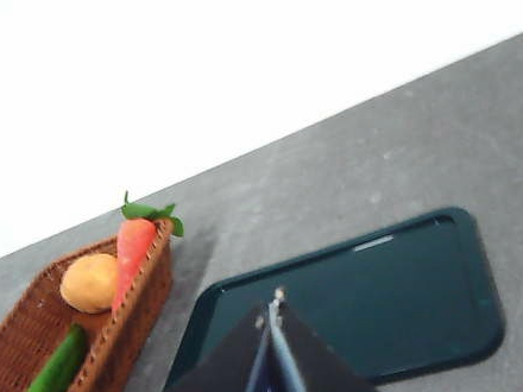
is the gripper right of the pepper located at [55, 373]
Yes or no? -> Yes
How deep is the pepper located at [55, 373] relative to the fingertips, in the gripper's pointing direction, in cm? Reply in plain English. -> The fingertips would draw even with the pepper located at [55, 373] after a forward move of 30.2 centimeters.
